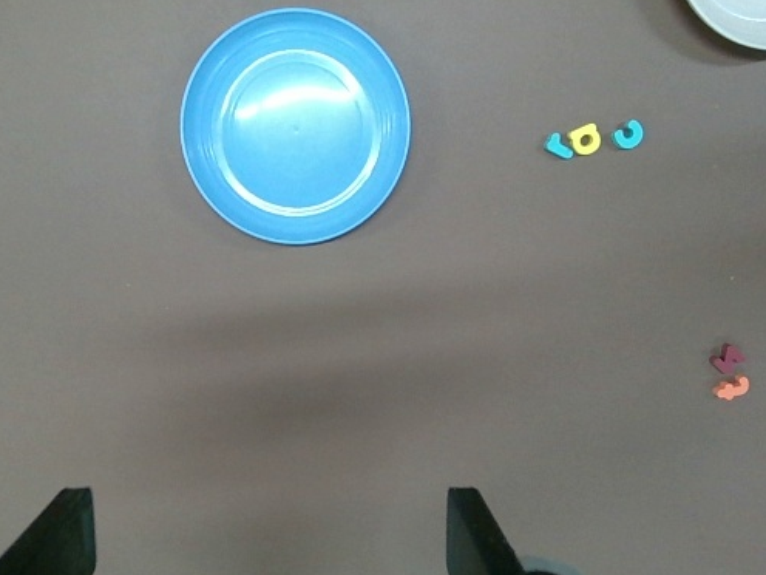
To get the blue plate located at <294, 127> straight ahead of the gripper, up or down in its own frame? Up
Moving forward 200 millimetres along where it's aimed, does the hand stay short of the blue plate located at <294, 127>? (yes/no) Yes
